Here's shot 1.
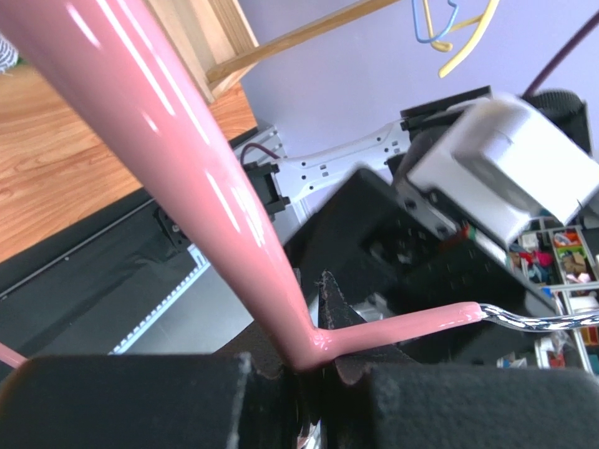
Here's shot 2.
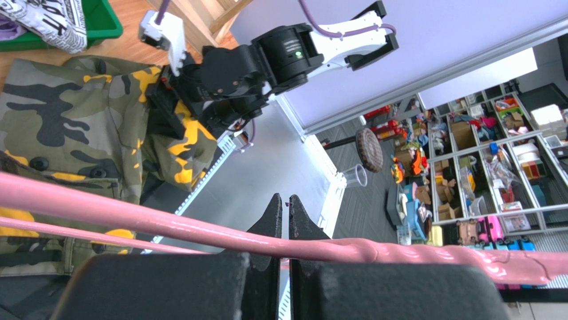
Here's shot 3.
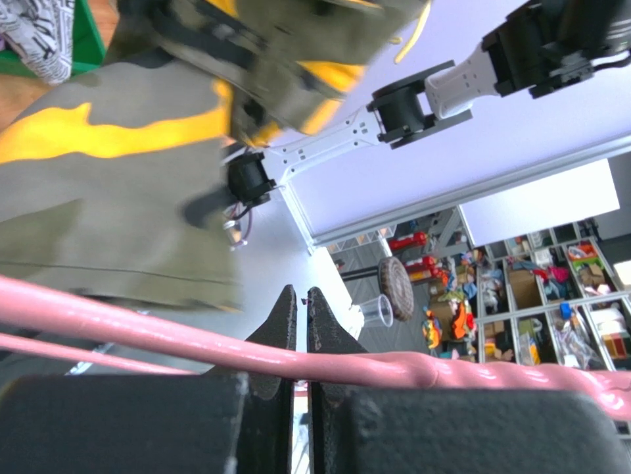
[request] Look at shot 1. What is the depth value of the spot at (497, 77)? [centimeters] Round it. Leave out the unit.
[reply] 67
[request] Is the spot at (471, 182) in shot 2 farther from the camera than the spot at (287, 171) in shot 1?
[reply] yes
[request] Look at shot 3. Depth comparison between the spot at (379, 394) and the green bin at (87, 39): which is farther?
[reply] green bin at (87, 39)
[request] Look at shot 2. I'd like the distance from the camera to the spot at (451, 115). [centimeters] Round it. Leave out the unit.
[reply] 531
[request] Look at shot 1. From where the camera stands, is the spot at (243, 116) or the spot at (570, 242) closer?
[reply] spot at (243, 116)
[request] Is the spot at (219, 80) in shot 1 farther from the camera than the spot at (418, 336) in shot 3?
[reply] no
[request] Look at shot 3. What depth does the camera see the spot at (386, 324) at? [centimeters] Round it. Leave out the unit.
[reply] 114
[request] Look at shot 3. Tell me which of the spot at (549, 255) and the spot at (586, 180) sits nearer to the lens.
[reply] spot at (586, 180)
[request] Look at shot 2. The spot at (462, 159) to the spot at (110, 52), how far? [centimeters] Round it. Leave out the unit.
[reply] 503
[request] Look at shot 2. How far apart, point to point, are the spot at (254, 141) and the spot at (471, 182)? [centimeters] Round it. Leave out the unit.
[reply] 433
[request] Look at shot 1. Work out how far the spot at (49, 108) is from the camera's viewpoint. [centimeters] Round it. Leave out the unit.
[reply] 46
